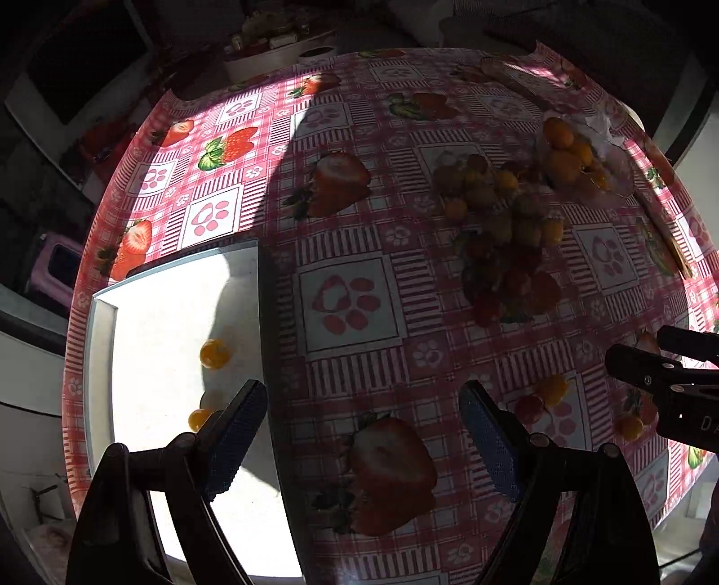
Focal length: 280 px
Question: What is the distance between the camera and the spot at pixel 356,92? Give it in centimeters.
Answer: It's roughly 29.8 cm from the lens.

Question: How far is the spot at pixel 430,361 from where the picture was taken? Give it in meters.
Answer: The depth is 0.175 m.

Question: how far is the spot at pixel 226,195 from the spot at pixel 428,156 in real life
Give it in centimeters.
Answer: I get 20.9 cm.

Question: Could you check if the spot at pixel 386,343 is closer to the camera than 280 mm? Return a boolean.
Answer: True

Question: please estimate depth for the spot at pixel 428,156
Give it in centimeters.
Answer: That's 23.8 cm.

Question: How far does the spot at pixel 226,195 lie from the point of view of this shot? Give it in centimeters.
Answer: About 24.9 cm.

